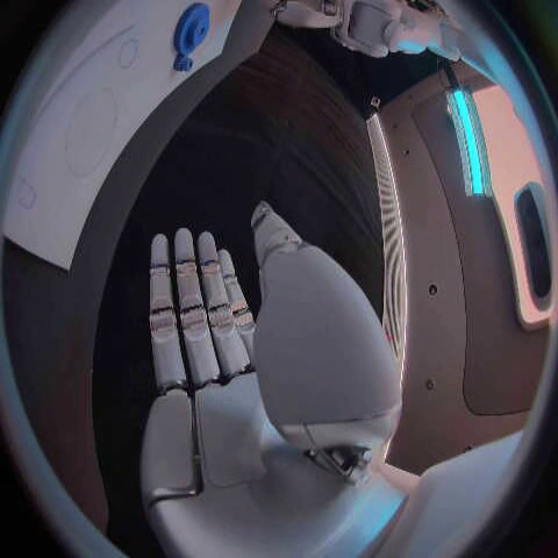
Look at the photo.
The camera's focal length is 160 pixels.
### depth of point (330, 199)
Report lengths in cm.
The camera is 104.0 centimeters from point (330, 199).

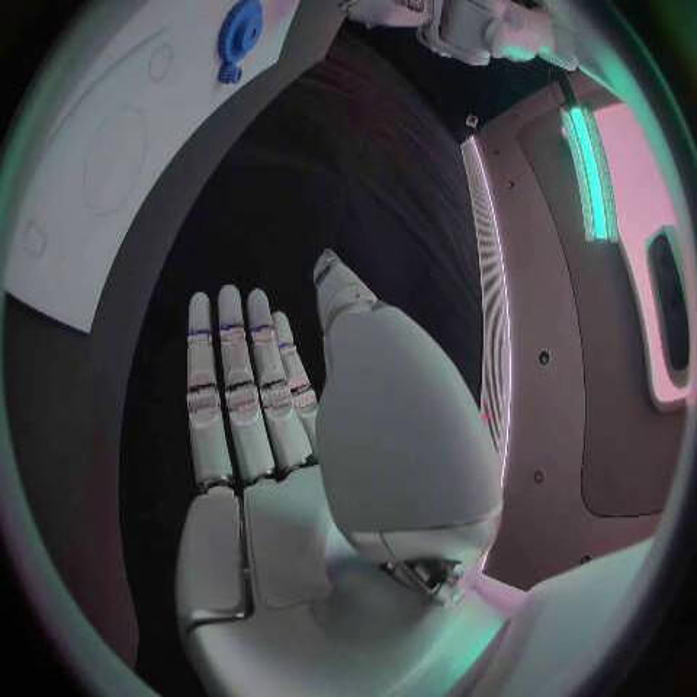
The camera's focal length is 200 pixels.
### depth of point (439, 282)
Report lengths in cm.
The camera is 114.0 centimeters from point (439, 282).

